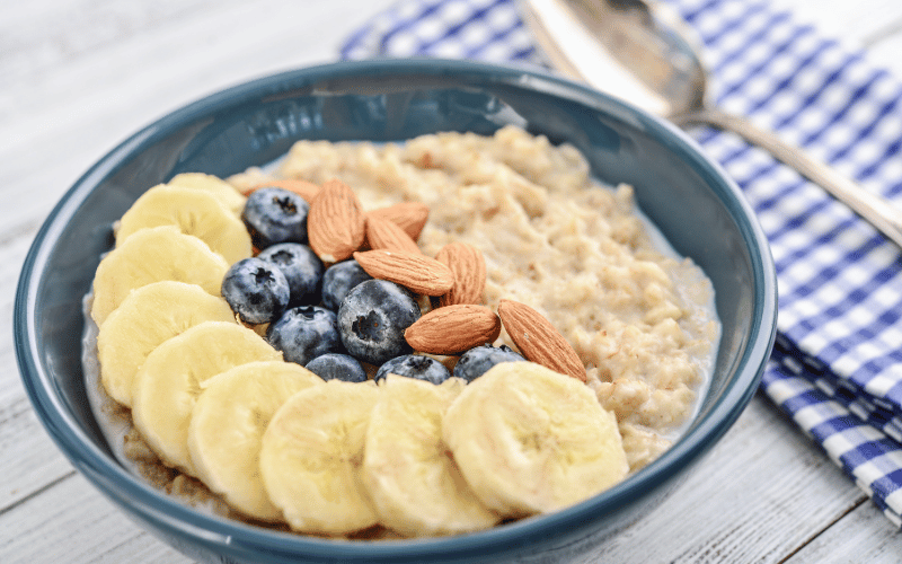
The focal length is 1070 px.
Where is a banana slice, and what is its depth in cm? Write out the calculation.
Location: (532, 439)
Opposite edges: (447, 414), (627, 468)
Span in the image = sqrt((627 - 447)**2 + (468 - 414)**2) = 188 px
Real span ~ 3.1 cm
Depth = focal length * real span / span in the image = 1070 * 3.1 / 188 = 17.6 cm
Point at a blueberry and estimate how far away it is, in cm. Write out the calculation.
Location: (377, 320)
Opposite edges: (362, 361), (390, 282)
Span in the image = sqrt((390 - 362)**2 + (361 - 282)**2) = 84 px
Real span ~ 1.6 cm
Depth = focal length * real span / span in the image = 1070 * 1.6 / 84 = 20.4 cm
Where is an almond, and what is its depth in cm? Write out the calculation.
Location: (407, 270)
Opposite edges: (354, 256), (453, 282)
Span in the image = sqrt((453 - 354)**2 + (282 - 256)**2) = 102 px
Real span ~ 2.0 cm
Depth = focal length * real span / span in the image = 1070 * 2.0 / 102 = 21.0 cm
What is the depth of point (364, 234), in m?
0.23
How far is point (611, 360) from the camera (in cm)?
20.7
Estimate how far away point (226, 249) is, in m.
0.22
